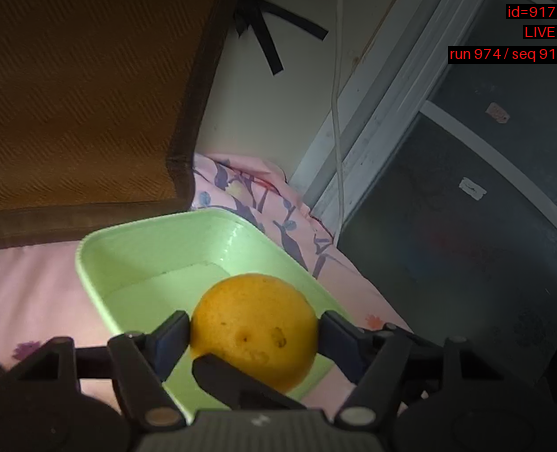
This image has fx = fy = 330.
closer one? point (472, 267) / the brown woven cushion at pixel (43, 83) The brown woven cushion at pixel (43, 83).
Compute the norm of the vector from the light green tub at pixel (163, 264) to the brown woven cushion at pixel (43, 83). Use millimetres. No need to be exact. 206 millimetres.
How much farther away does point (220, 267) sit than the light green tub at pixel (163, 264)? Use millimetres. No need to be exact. 46 millimetres.
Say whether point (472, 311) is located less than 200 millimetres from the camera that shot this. No.
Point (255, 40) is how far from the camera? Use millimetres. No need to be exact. 368 millimetres.
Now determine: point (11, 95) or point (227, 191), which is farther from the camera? Point (227, 191).
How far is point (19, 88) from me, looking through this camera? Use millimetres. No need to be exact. 209 millimetres.
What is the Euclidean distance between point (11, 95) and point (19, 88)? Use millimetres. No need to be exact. 10 millimetres.
